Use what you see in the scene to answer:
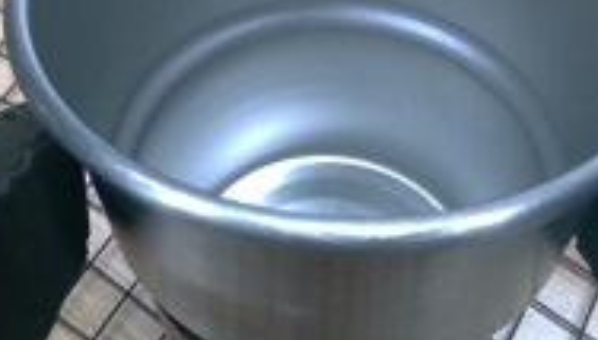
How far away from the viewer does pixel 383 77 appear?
0.12 metres

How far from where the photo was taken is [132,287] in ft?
0.54

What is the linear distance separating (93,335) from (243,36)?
8.7 centimetres

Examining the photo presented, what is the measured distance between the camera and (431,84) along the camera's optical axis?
113mm

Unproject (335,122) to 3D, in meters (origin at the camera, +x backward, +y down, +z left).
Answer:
(-0.120, -0.009, -0.006)

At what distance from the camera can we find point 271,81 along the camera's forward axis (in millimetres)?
116

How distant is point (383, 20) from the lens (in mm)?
111

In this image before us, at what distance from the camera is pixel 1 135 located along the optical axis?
7.9cm

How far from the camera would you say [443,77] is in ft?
0.36

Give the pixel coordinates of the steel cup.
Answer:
[351,109]

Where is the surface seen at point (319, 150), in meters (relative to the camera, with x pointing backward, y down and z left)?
(-0.123, -0.004, -0.004)

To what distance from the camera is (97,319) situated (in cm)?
16.3
